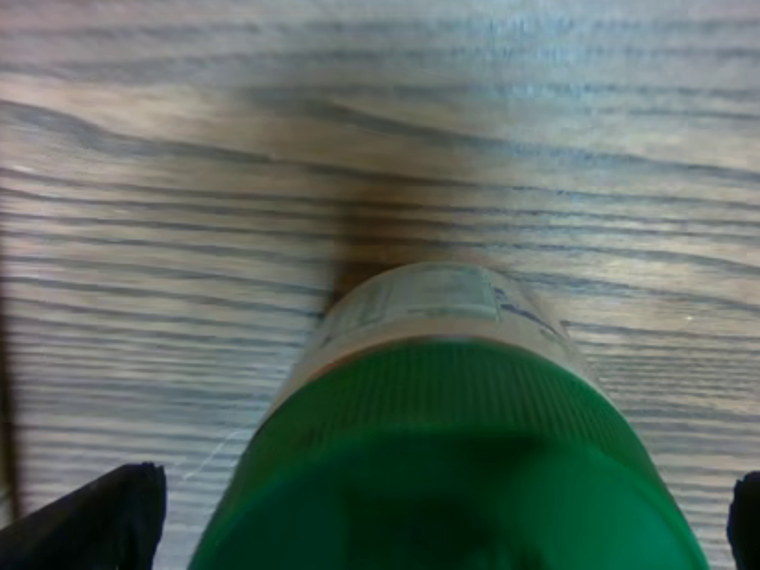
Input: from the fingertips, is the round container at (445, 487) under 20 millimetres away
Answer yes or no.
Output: no
